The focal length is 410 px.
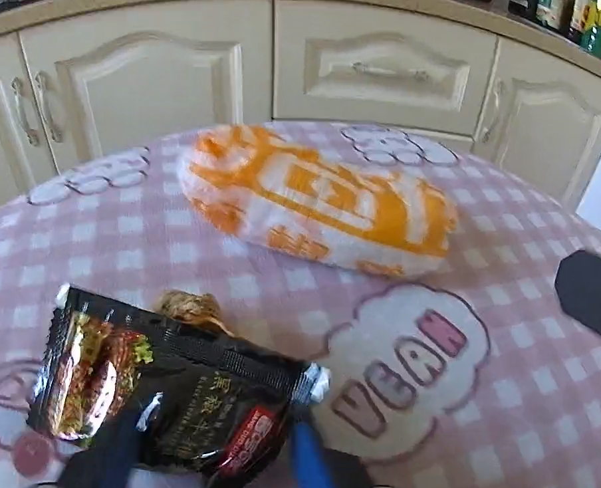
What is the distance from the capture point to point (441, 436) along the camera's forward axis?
5.19 inches

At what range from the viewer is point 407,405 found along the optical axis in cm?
14.0

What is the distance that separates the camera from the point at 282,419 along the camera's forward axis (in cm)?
10.9

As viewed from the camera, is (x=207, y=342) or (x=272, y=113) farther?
(x=272, y=113)

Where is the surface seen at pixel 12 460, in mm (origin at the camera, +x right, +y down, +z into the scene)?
(-97, 73, 101)

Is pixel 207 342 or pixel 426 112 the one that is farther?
pixel 426 112

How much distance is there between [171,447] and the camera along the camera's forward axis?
0.332 feet

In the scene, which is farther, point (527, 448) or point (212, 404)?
point (527, 448)

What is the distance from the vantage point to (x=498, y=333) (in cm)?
17.1

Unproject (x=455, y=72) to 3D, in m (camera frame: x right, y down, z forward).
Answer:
(0.295, -0.321, 0.677)

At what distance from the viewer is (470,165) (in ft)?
0.90

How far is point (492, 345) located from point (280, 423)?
0.357ft

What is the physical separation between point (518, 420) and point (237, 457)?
0.12 metres

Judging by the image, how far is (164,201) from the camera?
209 mm

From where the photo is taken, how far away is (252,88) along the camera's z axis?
66.0cm

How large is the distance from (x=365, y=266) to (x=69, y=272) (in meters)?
0.13

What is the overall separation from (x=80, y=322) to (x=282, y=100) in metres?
0.63

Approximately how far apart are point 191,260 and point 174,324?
6.4cm

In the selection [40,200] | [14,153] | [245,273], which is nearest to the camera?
[245,273]

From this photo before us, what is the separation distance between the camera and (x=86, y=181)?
0.723 feet

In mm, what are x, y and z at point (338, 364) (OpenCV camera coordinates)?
(15, 45, 150)

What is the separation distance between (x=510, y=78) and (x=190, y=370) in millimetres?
825

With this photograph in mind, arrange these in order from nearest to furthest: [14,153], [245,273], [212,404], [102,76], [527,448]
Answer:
[212,404] → [527,448] → [245,273] → [102,76] → [14,153]
